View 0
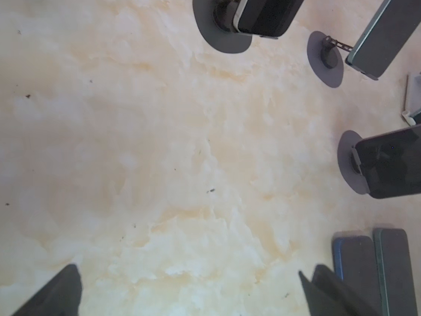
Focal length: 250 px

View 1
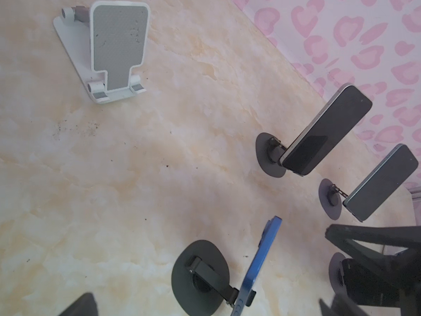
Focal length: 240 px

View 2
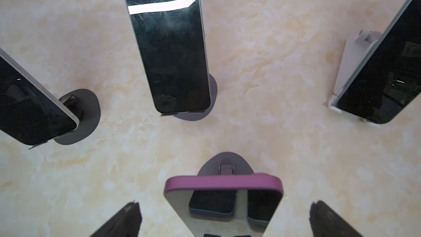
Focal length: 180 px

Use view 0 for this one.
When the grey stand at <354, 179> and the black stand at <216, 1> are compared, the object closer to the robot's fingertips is the black stand.
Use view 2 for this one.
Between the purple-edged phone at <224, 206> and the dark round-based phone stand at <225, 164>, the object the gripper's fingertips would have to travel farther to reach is the dark round-based phone stand.
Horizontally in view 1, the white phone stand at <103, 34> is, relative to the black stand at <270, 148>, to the left.
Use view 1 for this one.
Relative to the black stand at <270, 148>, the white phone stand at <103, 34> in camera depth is closer.
